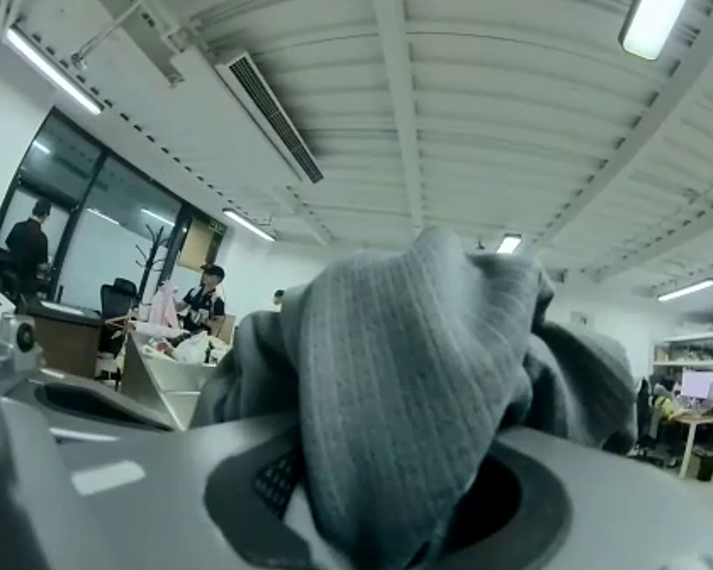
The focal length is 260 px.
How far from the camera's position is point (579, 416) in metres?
0.070

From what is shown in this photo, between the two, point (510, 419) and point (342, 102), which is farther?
point (342, 102)

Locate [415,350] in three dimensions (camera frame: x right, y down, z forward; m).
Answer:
(0.017, 0.019, 0.073)

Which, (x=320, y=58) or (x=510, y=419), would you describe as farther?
(x=320, y=58)

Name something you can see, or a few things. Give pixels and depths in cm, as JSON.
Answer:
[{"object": "grey cloth", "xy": [401, 372], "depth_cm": 7.2}]

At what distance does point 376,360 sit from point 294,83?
7.919 ft

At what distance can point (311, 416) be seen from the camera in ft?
0.245

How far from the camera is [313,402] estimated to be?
74 mm

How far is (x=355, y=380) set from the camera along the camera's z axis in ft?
0.242

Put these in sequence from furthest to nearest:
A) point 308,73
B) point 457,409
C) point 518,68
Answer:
point 308,73
point 518,68
point 457,409

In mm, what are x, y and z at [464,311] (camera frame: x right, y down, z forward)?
(34, 9, 77)

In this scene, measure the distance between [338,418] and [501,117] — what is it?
2279 millimetres

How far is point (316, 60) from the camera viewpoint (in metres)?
1.509

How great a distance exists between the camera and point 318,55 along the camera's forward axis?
1464 millimetres

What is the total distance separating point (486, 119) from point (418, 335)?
225.6 centimetres

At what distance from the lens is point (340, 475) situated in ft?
0.231

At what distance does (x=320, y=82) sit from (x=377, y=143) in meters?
0.741

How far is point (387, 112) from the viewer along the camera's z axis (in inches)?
71.39
